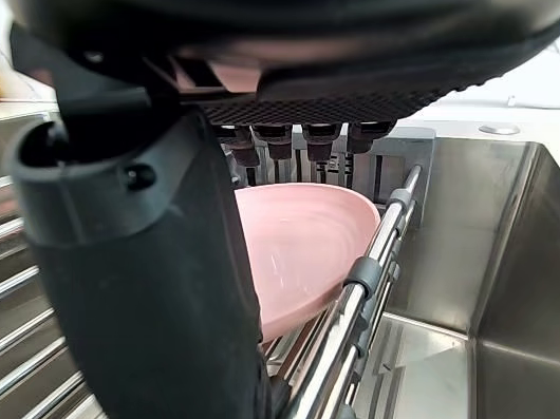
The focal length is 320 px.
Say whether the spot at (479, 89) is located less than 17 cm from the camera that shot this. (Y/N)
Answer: N.
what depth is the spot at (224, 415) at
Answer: 6.6 cm.
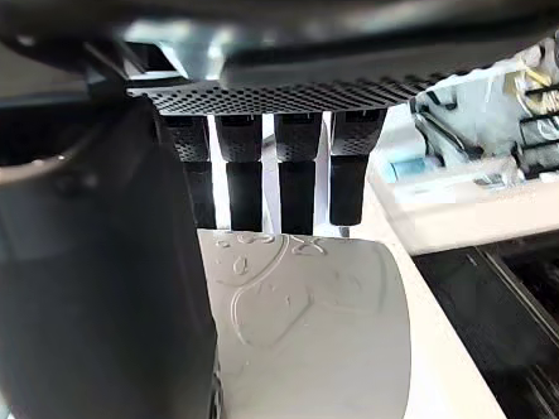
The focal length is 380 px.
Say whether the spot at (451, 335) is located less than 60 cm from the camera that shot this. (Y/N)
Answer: Y.
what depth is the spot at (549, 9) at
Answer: 5.1 cm.
